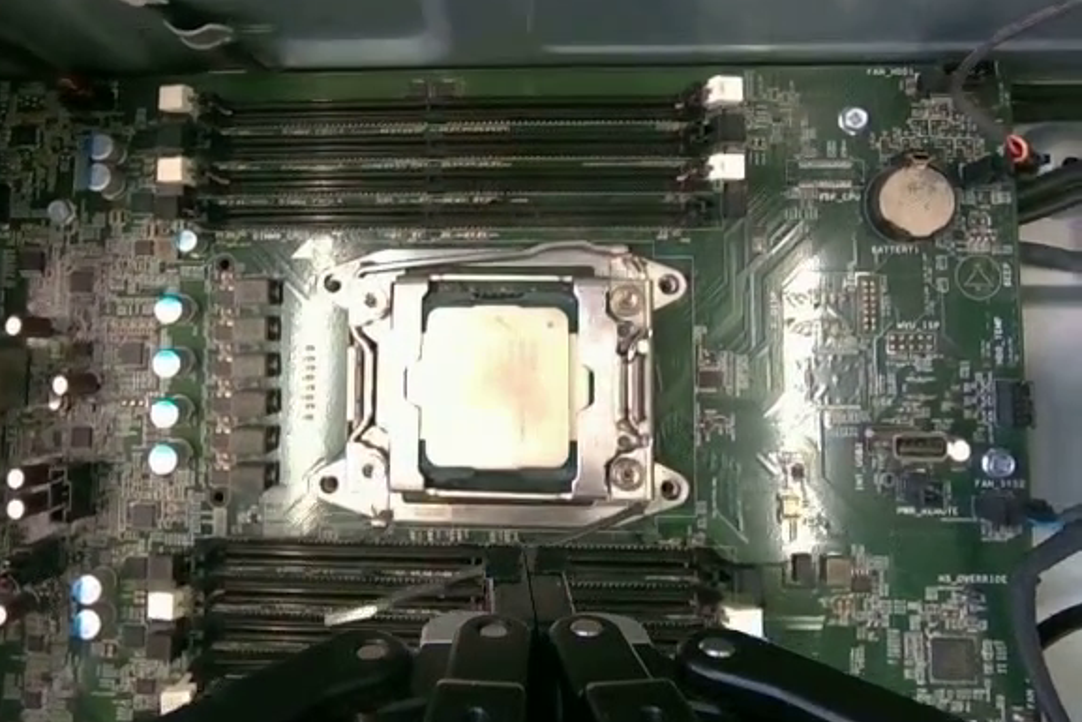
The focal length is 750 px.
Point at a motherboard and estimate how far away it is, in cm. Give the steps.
Pixel: (676, 323)
Edges: (30, 404), (1027, 398)
Size in pixels = √((1027 - 30)² + (404 - 398)²) = 997 px
Physical size ≈ 27.7 cm
Depth = focal length × physical size / size in pixels = 750 × 27.7 / 997 = 20.8 cm
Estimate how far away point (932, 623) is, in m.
0.20
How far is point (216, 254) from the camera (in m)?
0.21
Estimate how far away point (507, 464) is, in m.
0.20
